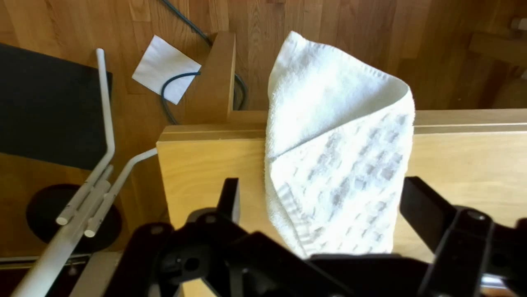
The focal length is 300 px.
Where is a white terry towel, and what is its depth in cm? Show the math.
Position in the image: (343, 109)
Edge pixels: (266, 143), (410, 149)
Span in pixels = √((410 - 266)² + (149 - 143)²) = 144 px
True span ≈ 14.0 cm
Distance = focal length × true span / span in pixels = 300 × 14.0 / 144 = 29.2 cm
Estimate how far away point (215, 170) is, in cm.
30.6
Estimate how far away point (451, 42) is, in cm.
102.6
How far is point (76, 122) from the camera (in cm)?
108.9
